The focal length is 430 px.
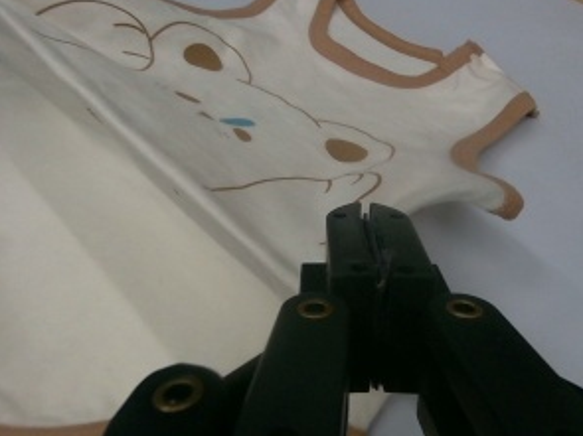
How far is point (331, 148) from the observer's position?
21.8 centimetres

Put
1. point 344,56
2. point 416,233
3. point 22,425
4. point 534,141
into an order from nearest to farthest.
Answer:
point 416,233
point 22,425
point 534,141
point 344,56

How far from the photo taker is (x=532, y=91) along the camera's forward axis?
0.254 metres

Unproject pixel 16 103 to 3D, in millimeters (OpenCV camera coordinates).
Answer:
(-164, -69, 267)

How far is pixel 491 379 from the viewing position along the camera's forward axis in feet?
0.177

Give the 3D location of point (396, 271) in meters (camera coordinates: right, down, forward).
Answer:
(0.019, 0.010, 0.077)

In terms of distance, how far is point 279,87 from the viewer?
26.2cm

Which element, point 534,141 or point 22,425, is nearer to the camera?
point 22,425

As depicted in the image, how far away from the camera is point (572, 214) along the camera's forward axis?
0.662 ft

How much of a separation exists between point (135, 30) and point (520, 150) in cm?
22.1

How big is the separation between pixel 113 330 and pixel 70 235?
0.187 ft

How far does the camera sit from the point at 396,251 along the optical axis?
8.2 cm

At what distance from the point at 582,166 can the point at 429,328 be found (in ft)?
0.674

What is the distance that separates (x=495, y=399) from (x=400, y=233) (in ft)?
0.139

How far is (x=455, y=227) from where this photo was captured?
0.201 metres

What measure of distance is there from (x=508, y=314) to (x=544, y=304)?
0.057 feet

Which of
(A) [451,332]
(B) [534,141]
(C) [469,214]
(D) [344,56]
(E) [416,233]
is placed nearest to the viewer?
(A) [451,332]

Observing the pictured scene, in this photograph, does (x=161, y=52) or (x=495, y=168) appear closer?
(x=495, y=168)

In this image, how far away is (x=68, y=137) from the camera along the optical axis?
0.248 m

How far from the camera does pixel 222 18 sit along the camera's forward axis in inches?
11.77

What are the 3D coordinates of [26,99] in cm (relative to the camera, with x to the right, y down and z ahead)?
(-15.9, -7.1, 26.9)

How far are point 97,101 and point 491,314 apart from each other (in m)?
0.160

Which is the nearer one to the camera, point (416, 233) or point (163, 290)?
point (416, 233)
